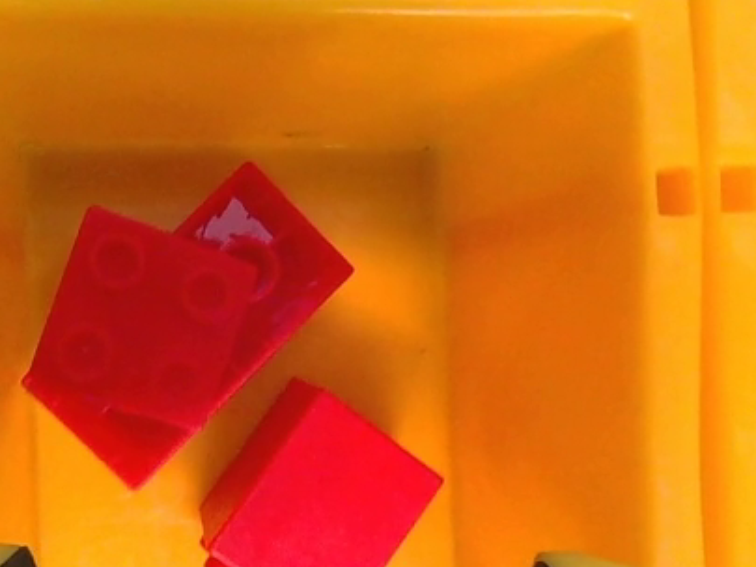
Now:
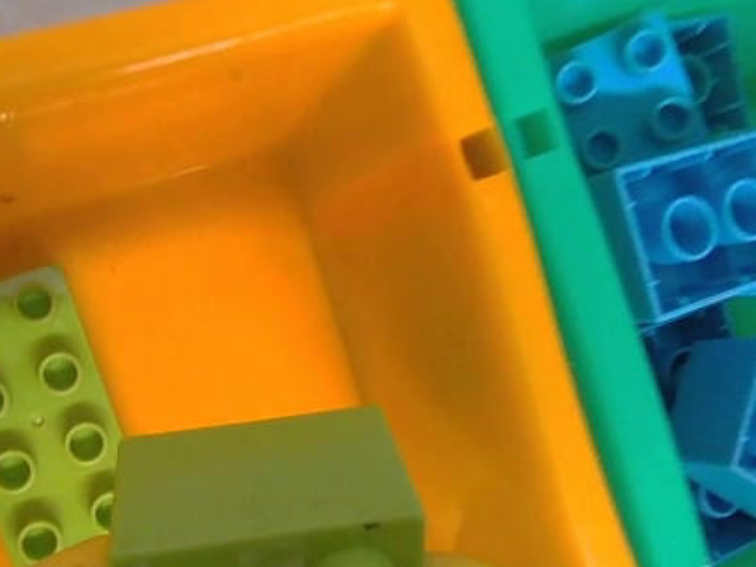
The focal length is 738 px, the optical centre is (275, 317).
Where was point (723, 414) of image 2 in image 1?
out of view
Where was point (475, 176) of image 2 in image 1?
moved
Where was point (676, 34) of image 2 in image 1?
out of view
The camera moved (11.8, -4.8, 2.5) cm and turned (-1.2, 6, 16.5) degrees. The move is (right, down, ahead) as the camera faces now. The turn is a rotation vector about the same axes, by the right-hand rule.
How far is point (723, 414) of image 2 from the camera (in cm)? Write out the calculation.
In image 1: out of view, so can't triangulate
Depth by eye ≈ 16.2 cm
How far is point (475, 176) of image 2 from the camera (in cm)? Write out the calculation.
In image 1: it moved, so can't triangulate
Depth by eye ≈ 11.7 cm
